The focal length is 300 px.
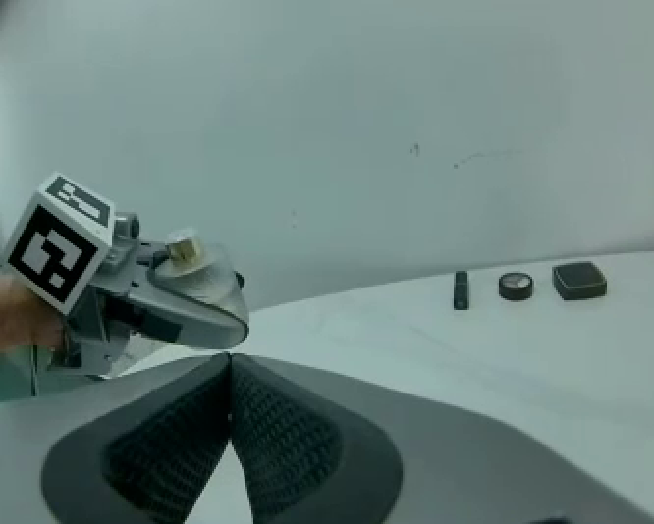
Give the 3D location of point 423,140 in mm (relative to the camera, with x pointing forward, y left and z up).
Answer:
(453, -158, 184)

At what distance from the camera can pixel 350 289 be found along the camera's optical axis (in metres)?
0.606

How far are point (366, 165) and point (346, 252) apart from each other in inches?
6.52

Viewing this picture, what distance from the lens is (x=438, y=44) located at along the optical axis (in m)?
0.381

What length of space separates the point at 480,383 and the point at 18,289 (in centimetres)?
44.8

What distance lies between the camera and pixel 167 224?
0.687 meters

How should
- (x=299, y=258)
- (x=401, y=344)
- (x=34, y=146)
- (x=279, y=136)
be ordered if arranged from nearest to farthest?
(x=401, y=344) → (x=279, y=136) → (x=299, y=258) → (x=34, y=146)

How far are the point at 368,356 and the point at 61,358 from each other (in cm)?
34.4

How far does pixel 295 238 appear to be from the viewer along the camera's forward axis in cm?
59.5

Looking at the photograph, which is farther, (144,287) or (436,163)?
(436,163)

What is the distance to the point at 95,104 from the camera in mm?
589

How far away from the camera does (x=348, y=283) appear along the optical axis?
60.2cm

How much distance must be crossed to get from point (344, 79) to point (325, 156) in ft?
0.439

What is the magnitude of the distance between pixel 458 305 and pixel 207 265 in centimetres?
35.3

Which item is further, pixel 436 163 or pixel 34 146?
pixel 34 146

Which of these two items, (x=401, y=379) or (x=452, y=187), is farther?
(x=452, y=187)

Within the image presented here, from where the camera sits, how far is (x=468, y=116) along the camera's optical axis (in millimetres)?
419

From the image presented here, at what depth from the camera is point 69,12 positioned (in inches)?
18.29

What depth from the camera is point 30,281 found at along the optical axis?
0.132m

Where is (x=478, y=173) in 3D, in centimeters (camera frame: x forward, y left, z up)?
(45.2, -24.0, 12.9)

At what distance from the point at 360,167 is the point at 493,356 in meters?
0.338

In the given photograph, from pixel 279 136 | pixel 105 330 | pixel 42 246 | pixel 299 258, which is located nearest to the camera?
pixel 42 246

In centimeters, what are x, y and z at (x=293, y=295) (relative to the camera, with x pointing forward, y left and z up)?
(65.4, 7.1, -7.4)
